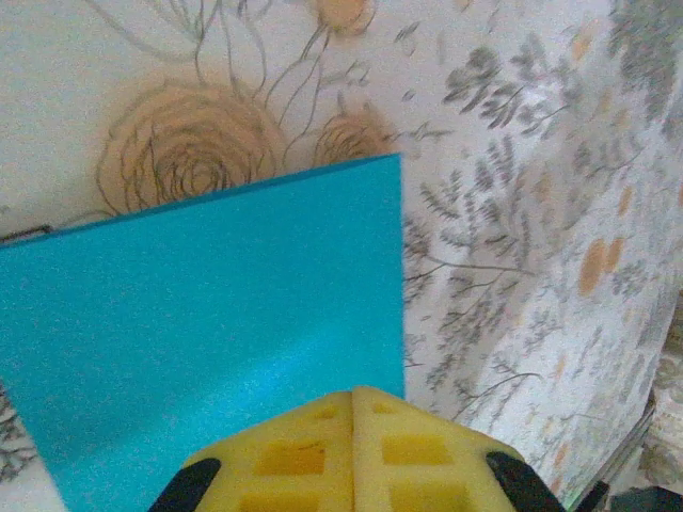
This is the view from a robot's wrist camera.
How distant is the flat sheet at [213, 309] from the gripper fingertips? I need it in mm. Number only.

38

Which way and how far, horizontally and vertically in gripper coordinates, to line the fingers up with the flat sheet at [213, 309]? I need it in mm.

left 30 / up 22

